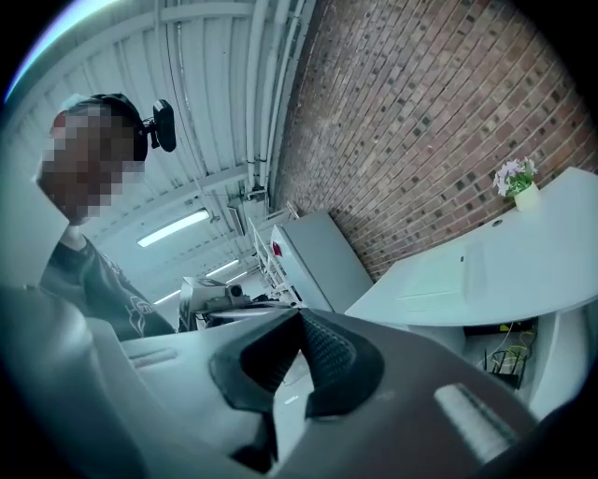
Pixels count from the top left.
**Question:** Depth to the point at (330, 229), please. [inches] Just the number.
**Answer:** 52.2

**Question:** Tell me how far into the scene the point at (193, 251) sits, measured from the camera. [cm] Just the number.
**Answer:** 309.7

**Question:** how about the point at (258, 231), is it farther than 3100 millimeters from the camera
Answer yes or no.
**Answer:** no

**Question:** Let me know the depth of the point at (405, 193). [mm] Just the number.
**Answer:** 739

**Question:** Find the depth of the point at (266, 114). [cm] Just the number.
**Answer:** 115.6

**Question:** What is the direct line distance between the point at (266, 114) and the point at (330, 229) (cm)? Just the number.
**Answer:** 135.2

